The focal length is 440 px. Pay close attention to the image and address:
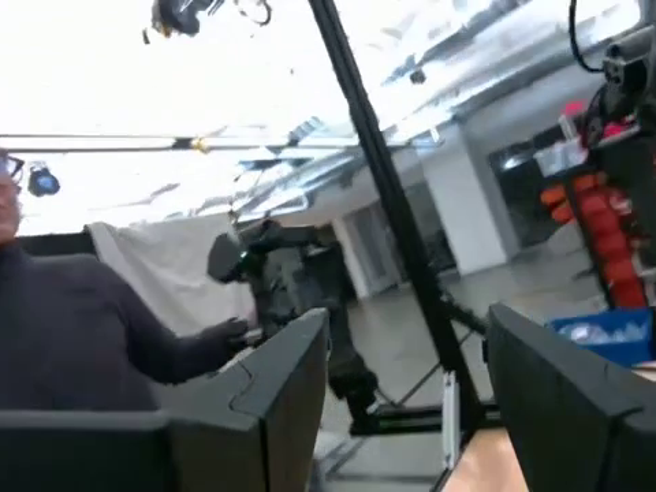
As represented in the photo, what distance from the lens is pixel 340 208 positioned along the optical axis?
5.264m

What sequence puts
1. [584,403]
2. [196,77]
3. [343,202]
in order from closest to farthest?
[584,403] < [196,77] < [343,202]

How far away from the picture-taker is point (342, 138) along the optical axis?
15.806 ft

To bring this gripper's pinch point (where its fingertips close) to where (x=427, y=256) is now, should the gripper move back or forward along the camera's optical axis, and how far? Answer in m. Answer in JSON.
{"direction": "forward", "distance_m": 0.630}

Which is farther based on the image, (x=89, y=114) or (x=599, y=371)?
(x=89, y=114)

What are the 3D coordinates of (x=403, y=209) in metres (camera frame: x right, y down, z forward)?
(0.130, -0.061, 0.742)

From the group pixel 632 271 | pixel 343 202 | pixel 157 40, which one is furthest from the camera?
pixel 343 202

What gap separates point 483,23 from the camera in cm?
396.9

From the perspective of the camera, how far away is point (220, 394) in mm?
65

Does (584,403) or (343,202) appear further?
(343,202)

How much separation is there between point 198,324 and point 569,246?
2173 mm

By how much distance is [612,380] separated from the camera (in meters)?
0.063

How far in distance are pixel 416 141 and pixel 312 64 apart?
1.746 meters

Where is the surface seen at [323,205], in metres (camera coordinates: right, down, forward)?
(-0.046, -0.481, 5.284)

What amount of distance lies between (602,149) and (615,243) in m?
2.017

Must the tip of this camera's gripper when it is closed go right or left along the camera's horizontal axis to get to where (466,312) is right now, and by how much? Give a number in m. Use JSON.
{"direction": "right", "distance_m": 0.210}

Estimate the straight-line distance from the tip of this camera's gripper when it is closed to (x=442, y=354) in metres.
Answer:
0.677

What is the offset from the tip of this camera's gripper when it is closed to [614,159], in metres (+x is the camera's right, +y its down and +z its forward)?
(0.404, -0.147, 0.510)

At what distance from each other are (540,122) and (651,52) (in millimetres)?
4794

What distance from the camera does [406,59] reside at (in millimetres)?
4204

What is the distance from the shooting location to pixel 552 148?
2.568m

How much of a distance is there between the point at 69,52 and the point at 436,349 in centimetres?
314.5

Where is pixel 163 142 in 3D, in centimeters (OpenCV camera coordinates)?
(-133.3, -84.1, 369.4)

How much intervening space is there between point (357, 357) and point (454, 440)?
10.63 inches

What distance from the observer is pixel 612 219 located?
2263 mm

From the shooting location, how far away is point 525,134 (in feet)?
15.275

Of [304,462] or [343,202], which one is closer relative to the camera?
[304,462]
